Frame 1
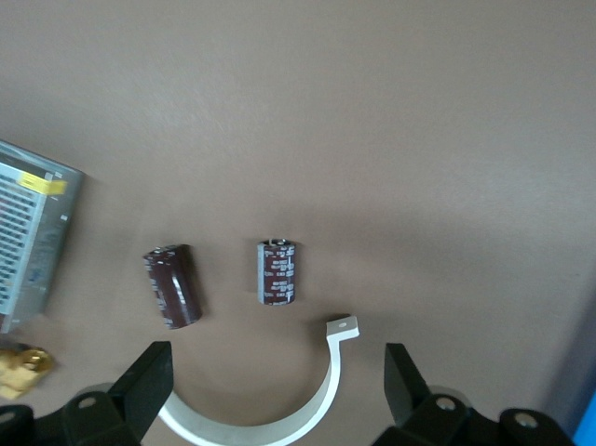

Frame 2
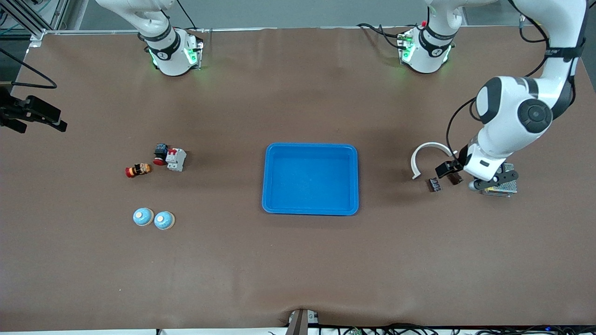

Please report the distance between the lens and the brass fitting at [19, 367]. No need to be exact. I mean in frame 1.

11 inches.

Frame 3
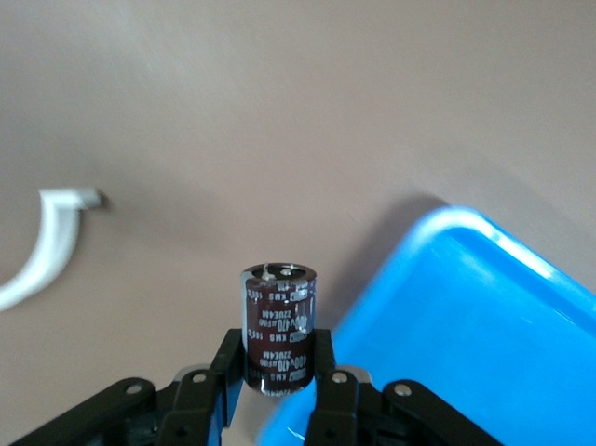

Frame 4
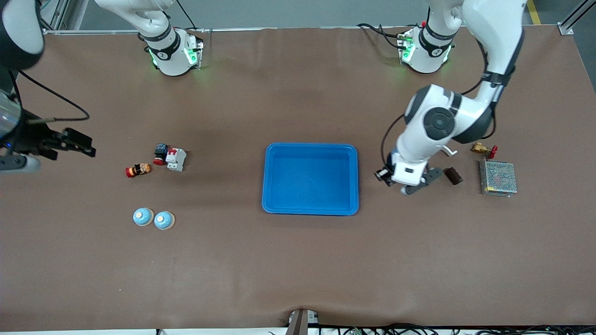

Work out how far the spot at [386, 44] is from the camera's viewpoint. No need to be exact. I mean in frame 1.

11 inches.

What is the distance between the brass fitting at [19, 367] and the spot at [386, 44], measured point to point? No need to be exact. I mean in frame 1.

15 inches.

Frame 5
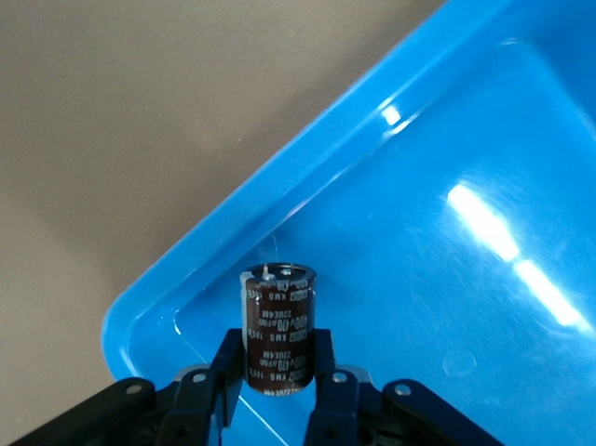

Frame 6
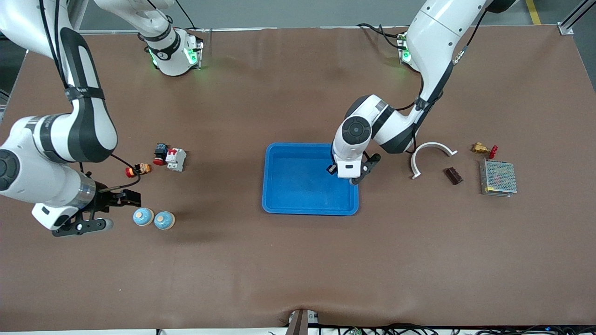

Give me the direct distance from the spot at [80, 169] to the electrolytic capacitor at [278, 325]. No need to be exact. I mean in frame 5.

5 inches.

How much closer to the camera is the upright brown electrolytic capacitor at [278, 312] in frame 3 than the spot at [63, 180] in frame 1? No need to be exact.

5 inches.

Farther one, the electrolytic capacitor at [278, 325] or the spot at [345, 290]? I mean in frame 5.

The spot at [345, 290].

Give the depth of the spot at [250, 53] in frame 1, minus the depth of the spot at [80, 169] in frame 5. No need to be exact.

4 inches.

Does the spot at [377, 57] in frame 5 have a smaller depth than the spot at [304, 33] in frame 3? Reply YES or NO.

YES.

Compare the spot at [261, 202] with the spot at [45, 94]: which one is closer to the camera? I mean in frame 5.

The spot at [261, 202].

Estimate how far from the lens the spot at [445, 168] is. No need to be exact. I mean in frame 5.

6 inches.

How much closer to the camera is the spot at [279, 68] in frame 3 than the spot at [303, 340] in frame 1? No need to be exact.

2 inches.

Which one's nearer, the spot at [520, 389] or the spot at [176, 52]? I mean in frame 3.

The spot at [176, 52].

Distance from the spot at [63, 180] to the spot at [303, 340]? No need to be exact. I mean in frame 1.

9 inches.

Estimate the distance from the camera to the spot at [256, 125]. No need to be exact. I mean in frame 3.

10 inches.

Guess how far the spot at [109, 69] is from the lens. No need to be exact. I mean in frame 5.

7 inches.

